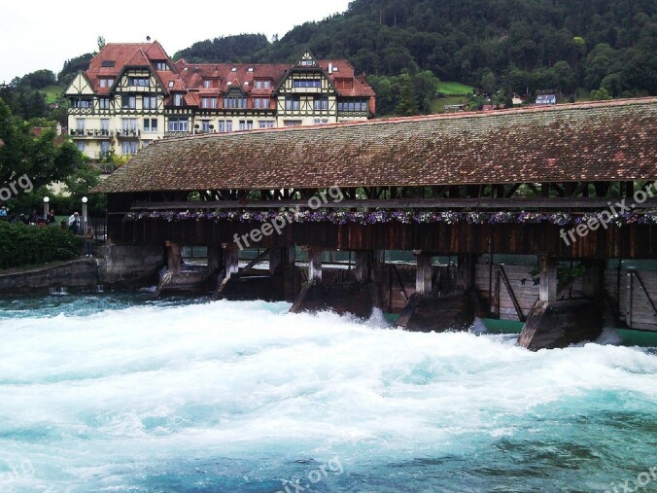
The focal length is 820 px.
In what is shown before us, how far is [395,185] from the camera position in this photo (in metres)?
19.5

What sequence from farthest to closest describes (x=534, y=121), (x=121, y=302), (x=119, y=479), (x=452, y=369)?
(x=121, y=302) → (x=534, y=121) → (x=452, y=369) → (x=119, y=479)

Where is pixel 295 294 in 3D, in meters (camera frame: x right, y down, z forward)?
(-1.00, 1.46, 25.24)

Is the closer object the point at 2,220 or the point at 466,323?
the point at 466,323

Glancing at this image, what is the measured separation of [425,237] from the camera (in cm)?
2002

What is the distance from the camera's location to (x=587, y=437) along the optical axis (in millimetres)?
11708

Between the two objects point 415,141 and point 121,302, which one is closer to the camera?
point 415,141

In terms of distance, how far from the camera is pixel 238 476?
10.3 meters

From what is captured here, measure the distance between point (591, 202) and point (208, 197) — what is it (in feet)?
47.7

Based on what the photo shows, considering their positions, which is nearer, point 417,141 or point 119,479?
point 119,479

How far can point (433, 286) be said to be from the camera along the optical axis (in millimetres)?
22254

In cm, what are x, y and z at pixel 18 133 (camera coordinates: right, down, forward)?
(-1158, -422, 3051)

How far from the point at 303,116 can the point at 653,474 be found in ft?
154

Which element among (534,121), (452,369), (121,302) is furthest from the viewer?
(121,302)

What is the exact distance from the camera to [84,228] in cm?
3148

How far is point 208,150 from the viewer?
26.4 metres

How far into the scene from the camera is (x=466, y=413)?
1279 cm

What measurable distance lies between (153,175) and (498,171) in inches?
500

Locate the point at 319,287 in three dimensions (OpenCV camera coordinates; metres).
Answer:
(-0.25, 1.10, 22.13)

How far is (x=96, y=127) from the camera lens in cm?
5430

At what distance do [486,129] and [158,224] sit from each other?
11.8 metres

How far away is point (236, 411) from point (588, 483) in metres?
5.45

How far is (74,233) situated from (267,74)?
30878 millimetres
